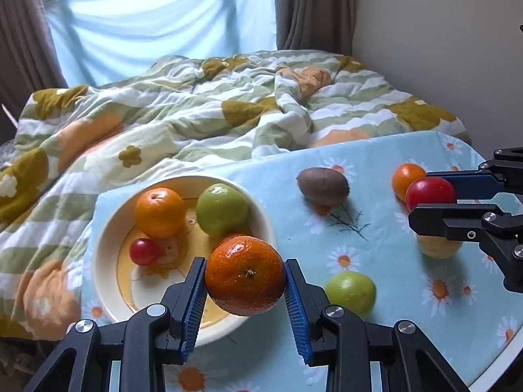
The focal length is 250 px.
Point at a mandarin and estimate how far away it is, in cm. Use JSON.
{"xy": [244, 270], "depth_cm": 9.6}
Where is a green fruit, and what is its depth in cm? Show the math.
Location: (222, 207)
Endpoints: (196, 218), (245, 199)
Size in pixels = √((245 - 196)² + (218 - 199)²) = 53 px
Real size ≈ 5.3 cm
Distance = focal length · real size / size in pixels = 250 · 5.3 / 53 = 25.0 cm
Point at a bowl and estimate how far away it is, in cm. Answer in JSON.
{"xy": [113, 267], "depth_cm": 24.4}
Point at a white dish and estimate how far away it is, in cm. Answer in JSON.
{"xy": [188, 186], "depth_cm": 29.4}
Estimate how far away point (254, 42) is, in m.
1.296
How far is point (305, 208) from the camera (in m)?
0.295
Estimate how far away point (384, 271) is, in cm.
23.4
